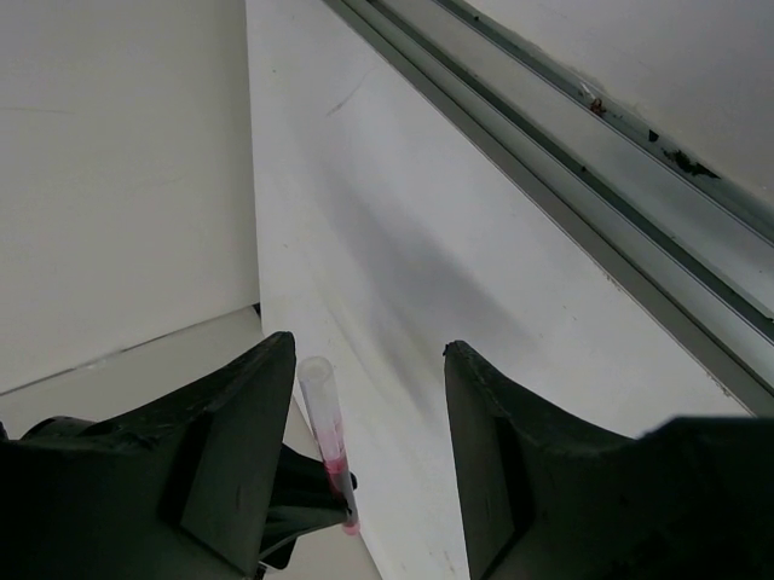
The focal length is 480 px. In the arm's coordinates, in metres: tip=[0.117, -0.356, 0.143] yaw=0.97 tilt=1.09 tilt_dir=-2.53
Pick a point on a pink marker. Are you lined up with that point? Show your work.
Pink marker: pixel (316, 386)
Where the gripper would land if lowered vertically: (640, 254)
Gap right in the image ~ -0.005 m
Gap up in the image ~ -0.013 m
Image right, in the arm's axes = (cos(yaw), sin(yaw)) = (cos(0.97), sin(0.97)) = (0.565, 0.825)
Image up, in the arm's axes = (-sin(yaw), cos(yaw)) = (-0.825, 0.565)
Move = gap right * image right + gap up * image up = -0.005 * (0.565, 0.825) + (-0.013) * (-0.825, 0.565) = (0.008, -0.011) m
Target = tip + move = (0.117, -0.356) + (0.008, -0.011) = (0.125, -0.367) m
Distance to move = sqrt(0.008**2 + (-0.011)**2) = 0.014 m
Lined up (within 0.02 m)? 0.014 < 0.02, so yes
